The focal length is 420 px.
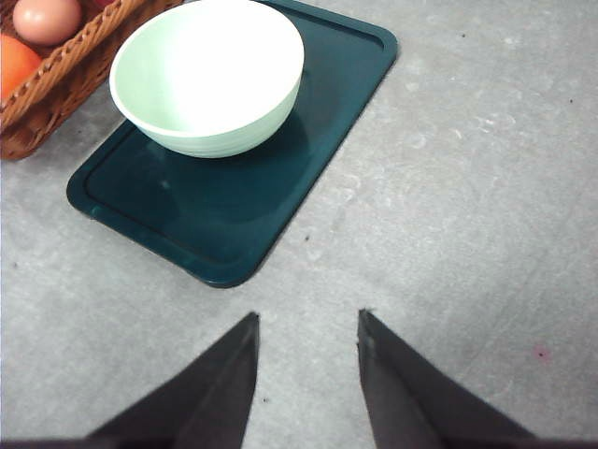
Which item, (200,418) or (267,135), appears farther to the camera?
(267,135)

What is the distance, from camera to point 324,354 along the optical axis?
0.840 ft

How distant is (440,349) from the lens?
254mm

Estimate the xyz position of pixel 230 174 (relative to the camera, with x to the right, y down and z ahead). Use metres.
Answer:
(-0.058, -0.037, 0.318)

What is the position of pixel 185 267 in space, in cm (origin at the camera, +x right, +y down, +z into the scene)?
(-8.0, 2.9, 27.9)

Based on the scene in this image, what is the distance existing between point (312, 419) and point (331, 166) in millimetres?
174

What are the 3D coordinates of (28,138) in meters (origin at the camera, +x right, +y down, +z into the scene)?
(-0.214, -0.065, 0.326)

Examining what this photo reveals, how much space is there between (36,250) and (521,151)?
359 mm

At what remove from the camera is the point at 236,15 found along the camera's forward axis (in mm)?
326

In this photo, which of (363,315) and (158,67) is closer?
(363,315)

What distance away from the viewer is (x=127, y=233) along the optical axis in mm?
294

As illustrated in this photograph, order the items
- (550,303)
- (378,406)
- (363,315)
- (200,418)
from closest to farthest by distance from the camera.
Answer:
(200,418), (378,406), (363,315), (550,303)

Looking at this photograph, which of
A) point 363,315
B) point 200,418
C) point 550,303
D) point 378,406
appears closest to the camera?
point 200,418

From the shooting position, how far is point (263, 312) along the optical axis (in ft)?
0.888

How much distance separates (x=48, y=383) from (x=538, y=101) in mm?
400

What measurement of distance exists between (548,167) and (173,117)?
281 mm

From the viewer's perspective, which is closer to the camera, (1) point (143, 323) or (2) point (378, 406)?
(2) point (378, 406)

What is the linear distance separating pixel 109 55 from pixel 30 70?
0.216ft

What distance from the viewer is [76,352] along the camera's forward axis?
0.266 m

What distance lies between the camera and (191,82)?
13.39 inches

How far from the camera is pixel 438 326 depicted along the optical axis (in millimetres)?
260

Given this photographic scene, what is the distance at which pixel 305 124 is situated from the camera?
33.6 centimetres

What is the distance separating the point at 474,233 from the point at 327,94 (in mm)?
161
